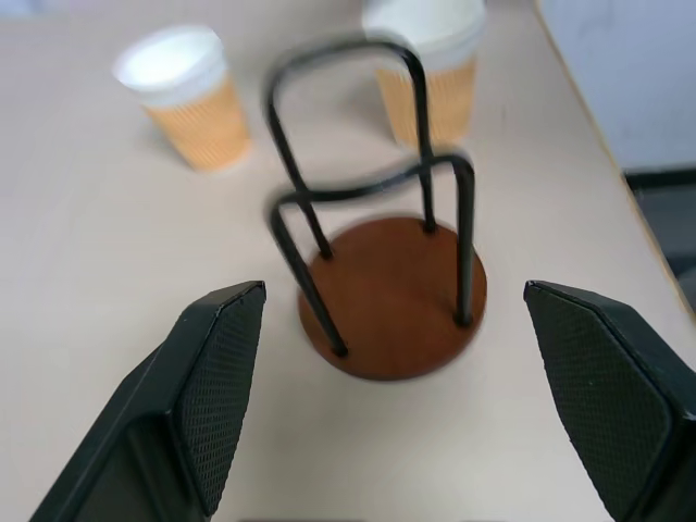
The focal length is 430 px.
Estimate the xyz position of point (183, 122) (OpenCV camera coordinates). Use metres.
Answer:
(-0.117, -0.099, 0.301)

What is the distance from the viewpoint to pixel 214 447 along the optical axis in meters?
0.071

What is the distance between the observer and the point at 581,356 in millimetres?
80

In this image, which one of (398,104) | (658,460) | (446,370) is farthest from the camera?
(398,104)

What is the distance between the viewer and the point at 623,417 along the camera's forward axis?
6.8cm

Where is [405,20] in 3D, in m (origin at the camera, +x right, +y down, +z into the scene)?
(0.035, -0.153, 0.267)

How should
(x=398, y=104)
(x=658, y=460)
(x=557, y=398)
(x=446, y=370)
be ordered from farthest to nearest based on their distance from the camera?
1. (x=398, y=104)
2. (x=446, y=370)
3. (x=557, y=398)
4. (x=658, y=460)

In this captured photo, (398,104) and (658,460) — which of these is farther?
(398,104)

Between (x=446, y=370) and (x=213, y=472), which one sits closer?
(x=213, y=472)

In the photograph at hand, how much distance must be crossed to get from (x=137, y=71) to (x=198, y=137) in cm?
5.8

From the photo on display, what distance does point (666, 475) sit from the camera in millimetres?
60

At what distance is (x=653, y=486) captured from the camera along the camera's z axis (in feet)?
0.204

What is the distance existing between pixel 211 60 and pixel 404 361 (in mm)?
228

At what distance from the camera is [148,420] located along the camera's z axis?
0.057 metres

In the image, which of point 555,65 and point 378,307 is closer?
point 378,307

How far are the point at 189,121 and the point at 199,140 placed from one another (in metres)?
0.018

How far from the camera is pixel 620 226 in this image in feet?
0.810

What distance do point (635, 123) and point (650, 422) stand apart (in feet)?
3.646

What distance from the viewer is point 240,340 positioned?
0.086 meters

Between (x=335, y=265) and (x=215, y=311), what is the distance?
0.179 meters

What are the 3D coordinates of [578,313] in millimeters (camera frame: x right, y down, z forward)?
(44, 10, 82)

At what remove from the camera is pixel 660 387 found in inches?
2.39

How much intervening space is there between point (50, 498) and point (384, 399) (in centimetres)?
17.3
